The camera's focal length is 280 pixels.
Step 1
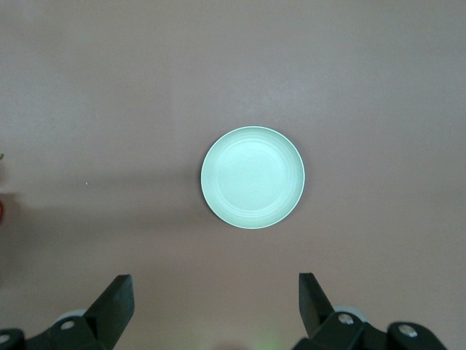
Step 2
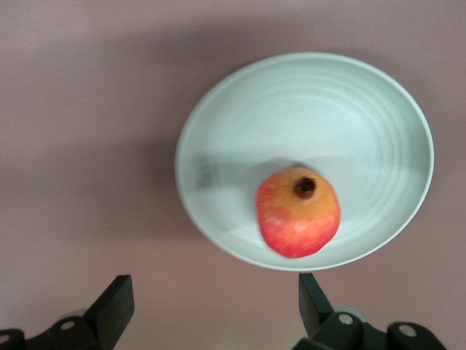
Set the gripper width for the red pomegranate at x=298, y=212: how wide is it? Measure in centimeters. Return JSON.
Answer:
{"value_cm": 7.2}
